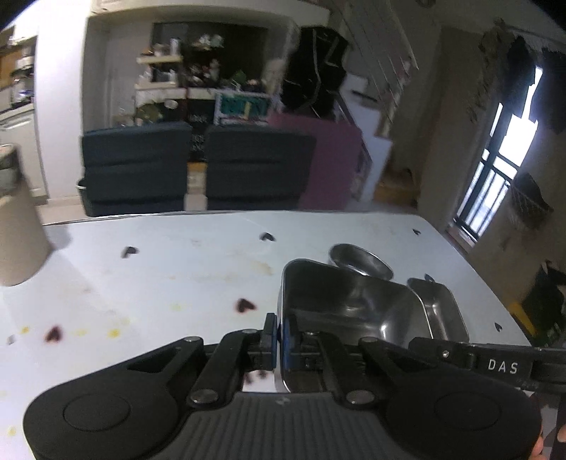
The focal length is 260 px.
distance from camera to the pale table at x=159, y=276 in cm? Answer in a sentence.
The pale table at x=159, y=276 appears at a camera distance of 35.9 centimetres.
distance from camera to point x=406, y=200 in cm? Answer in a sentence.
Point x=406, y=200 appears at a camera distance of 255.8 centimetres.
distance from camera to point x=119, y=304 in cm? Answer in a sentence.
Point x=119, y=304 appears at a camera distance of 30.5 centimetres.
